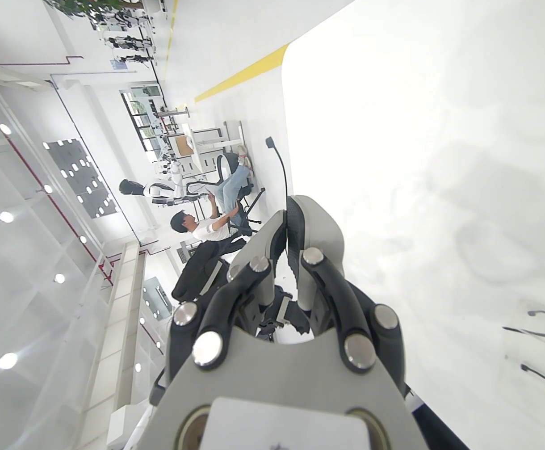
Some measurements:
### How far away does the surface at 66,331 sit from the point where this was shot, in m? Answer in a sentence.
In camera coordinates, the surface at 66,331 has a depth of 4.13 m.

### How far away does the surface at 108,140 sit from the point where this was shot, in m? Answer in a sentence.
In camera coordinates, the surface at 108,140 has a depth of 5.12 m.

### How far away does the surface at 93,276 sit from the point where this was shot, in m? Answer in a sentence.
In camera coordinates, the surface at 93,276 has a depth of 5.24 m.

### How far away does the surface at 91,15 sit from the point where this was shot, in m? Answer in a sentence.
In camera coordinates, the surface at 91,15 has a depth of 3.51 m.

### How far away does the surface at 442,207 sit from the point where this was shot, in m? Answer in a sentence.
In camera coordinates, the surface at 442,207 has a depth of 0.21 m.

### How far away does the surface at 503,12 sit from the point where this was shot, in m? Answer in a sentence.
In camera coordinates, the surface at 503,12 has a depth of 0.12 m.

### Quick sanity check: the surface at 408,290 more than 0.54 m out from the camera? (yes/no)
no

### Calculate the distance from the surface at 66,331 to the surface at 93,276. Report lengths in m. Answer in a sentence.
The distance from the surface at 66,331 to the surface at 93,276 is 1.42 m.

